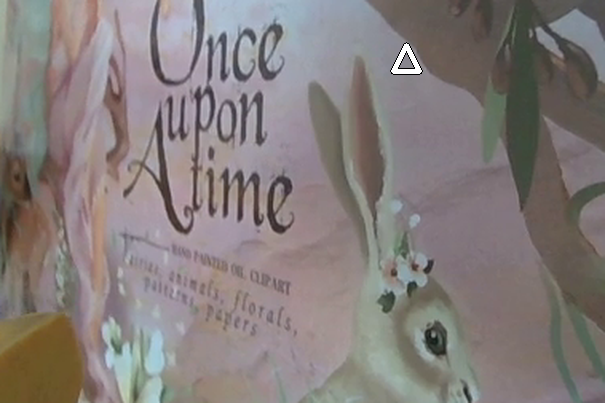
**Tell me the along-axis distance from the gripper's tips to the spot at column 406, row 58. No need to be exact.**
1 inch

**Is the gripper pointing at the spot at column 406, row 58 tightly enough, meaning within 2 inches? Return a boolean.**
True

